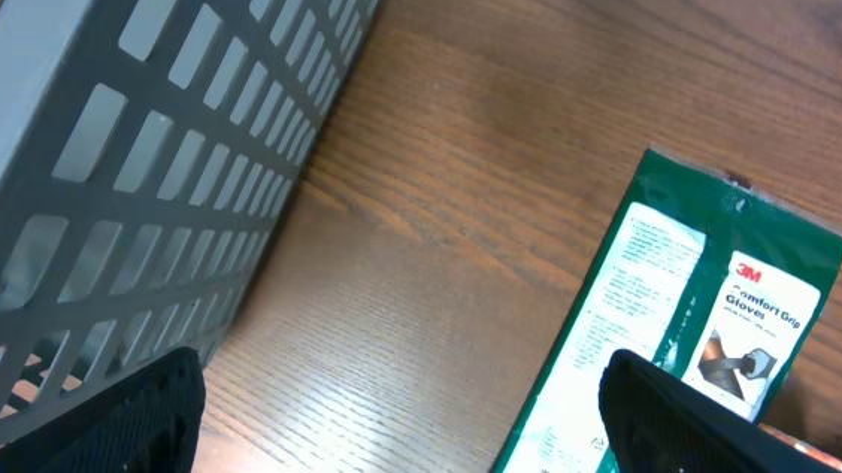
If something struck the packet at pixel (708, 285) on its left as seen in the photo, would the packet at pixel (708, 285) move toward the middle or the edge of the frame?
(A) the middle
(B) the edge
B
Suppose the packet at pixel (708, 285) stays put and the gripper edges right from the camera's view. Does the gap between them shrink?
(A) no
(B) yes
B
